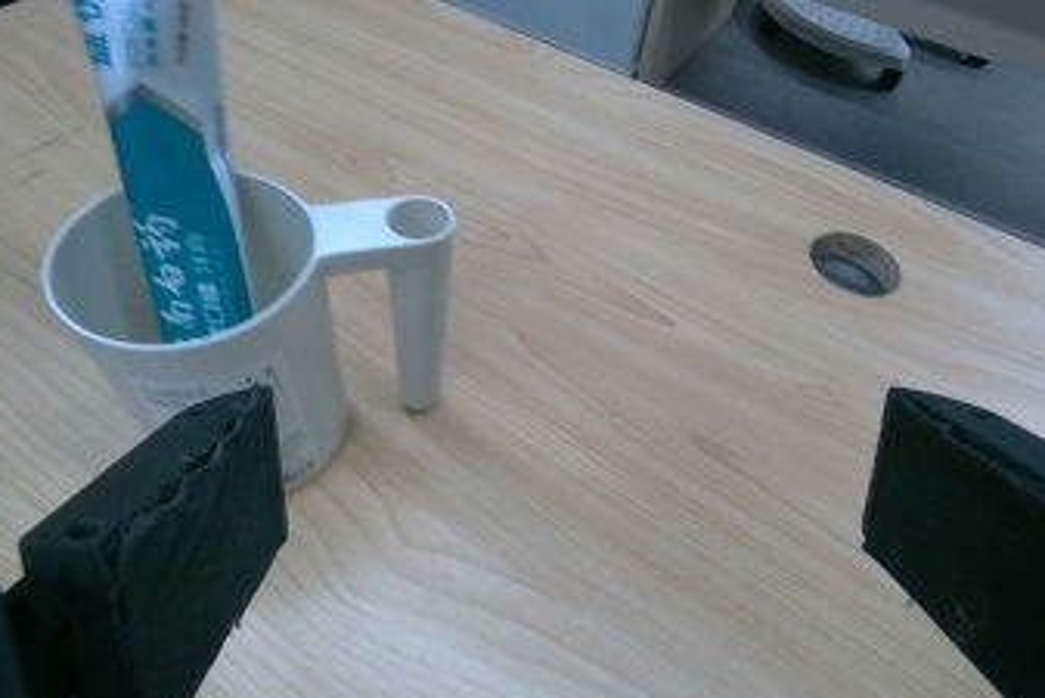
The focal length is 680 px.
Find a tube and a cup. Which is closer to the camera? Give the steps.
Tube: pixel (175, 172), depth ≈ 18.6 cm
Cup: pixel (308, 392), depth ≈ 22.3 cm
Depths: 18.6 < 22.3
Answer: tube
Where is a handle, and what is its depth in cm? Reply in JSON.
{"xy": [413, 296], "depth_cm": 22.0}
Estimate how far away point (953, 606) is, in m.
0.078
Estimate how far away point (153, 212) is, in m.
0.186
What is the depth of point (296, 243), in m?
0.223
